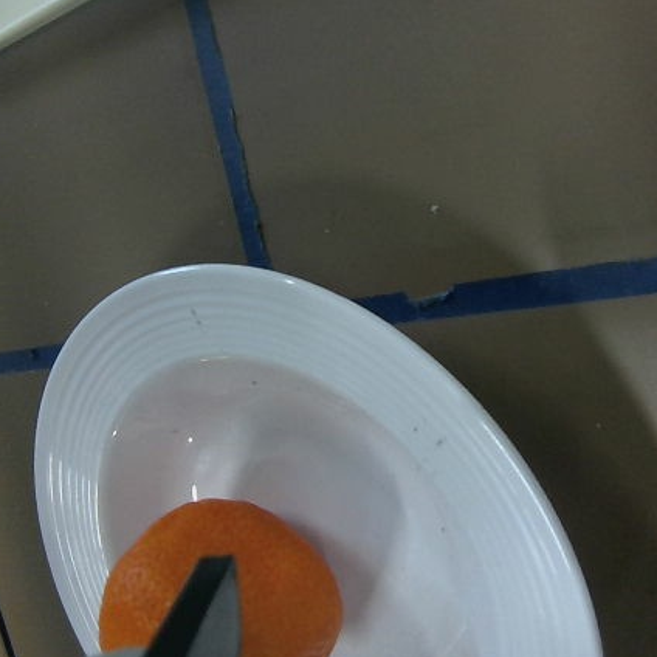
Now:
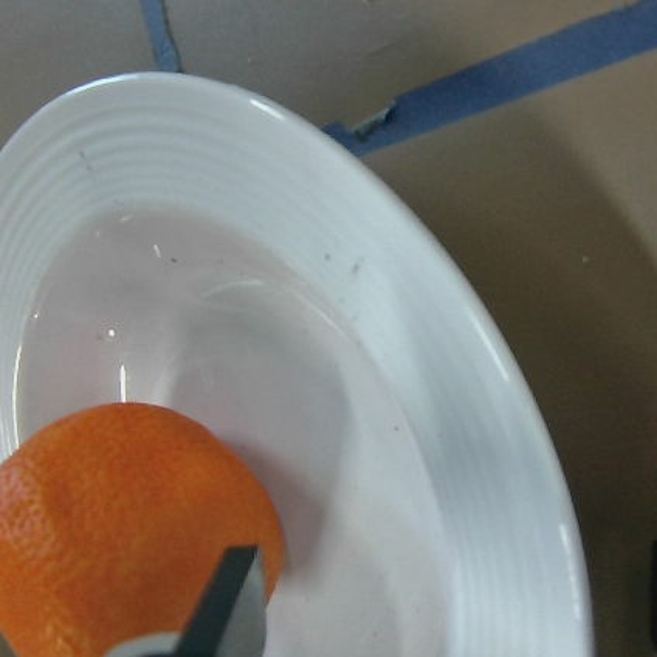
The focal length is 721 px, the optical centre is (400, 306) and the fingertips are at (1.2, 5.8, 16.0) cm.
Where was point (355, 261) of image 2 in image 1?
[439, 437]
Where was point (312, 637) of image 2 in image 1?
out of view
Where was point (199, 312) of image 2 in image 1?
[267, 418]
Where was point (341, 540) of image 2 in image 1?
[388, 604]
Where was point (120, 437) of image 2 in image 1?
[223, 539]
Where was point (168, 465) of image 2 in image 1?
[265, 563]
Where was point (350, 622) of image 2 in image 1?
out of view
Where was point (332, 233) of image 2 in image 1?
[420, 412]
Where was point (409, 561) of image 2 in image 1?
[446, 625]
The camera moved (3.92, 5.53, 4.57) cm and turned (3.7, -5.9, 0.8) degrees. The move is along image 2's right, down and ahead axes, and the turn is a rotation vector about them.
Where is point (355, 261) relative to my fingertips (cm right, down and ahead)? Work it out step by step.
Match in image 1: (439, 437)
Lens distortion: small
Without the rotation = (439, 437) rotated by (-3.7, 5.9, -0.8) degrees = (517, 486)
Shift in y = 486 - 261 = 225 px
Pixels from centre = 486 - 306 = 180 px
Depth = (focal length * move down - pixels from centre * move ahead) / shift = (721 * 5.53 - 180 * 4.57) / 225 = (3987.13 - 822.6) / 225 = 3164.53 / 225 = 14.1 cm
Right of the camera = (x - centre x) * depth / focal length = (355 - 400) * 14.1 / 721 = -0.9 cm
Down from the camera = (y - centre y) * depth / focal length = (261 - 306) * 14.1 / 721 = -0.9 cm
From the fingertips = (right, down, depth) - fingertips = (-0.9, -0.9, 14.1) - (1.2, 5.8, 16.0) = (-2.1, -6.7, -1.9) cm
Would the fingertips close on that exact spot? no
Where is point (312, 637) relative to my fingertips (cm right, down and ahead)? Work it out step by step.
Match in image 1: out of view, so can't triangulate
Estimated depth ~ 20.6 cm
Right of the camera = (x - centre x) * depth / focal length = (312 - 400) * 20.6 / 721 = -2.5 cm
Down from the camera = (y - centre y) * depth / focal length = (637 - 306) * 20.6 / 721 = 9.5 cm
From the fingertips = (right, down, depth) - fingertips = (-2.5, 9.5, 20.6) - (1.2, 5.8, 16.0) = (-3.7, 3.7, 4.6) cm
Would the fingertips close on that exact spot? no
